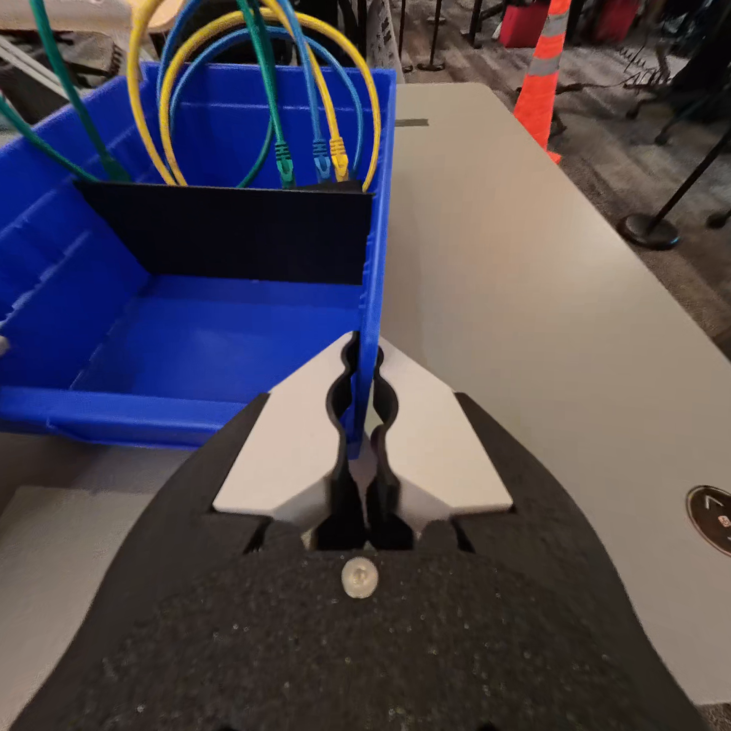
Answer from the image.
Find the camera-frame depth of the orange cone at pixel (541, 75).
Approximately 1.299 metres

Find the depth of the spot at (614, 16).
Approximately 3.057 metres

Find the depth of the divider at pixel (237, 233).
Approximately 0.213 metres

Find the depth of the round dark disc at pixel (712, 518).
Approximately 0.161 metres

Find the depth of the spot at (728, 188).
Approximately 1.620 metres

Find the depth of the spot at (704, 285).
Approximately 1.217 metres

